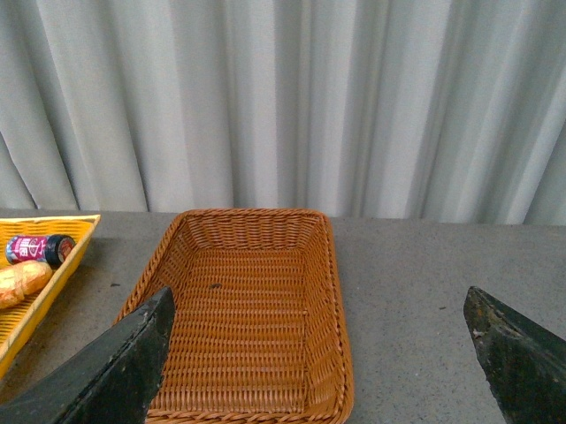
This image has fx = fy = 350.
Which is nearer in depth, the point at x=412, y=201 or the point at x=401, y=54?
The point at x=401, y=54.
The point at x=188, y=238 is further than the point at x=288, y=403 by how much?
21 centimetres.
If you measured straight from the point at x=412, y=201 to the point at x=288, y=403 with a ruler, what would you get?
46 centimetres.
If I drew a straight line from the point at x=527, y=154 to the point at x=401, y=54, how long would it be?
29 centimetres.
For this image, determine the depth of the point at x=140, y=23.
53 centimetres.
Could you estimate how far the point at x=96, y=370 is from the camera?
7 centimetres.
Give the 3D distance separating the point at x=96, y=370 and the point at x=140, y=23.
59 centimetres.
